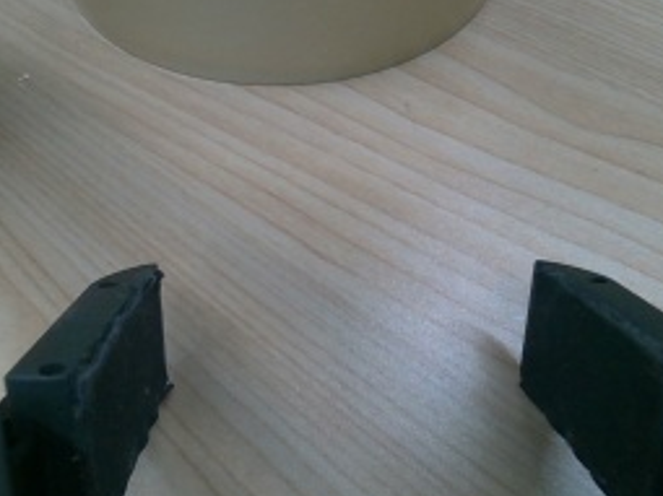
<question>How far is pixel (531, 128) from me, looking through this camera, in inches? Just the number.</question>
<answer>5.5</answer>
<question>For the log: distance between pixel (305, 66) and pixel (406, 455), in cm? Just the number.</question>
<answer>9.2</answer>
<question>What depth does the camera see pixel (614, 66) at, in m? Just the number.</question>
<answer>0.153</answer>
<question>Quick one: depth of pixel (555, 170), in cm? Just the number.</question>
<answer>13.3</answer>
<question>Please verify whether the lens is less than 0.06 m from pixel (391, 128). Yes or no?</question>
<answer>no</answer>
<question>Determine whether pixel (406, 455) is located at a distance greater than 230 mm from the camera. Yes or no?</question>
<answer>no</answer>
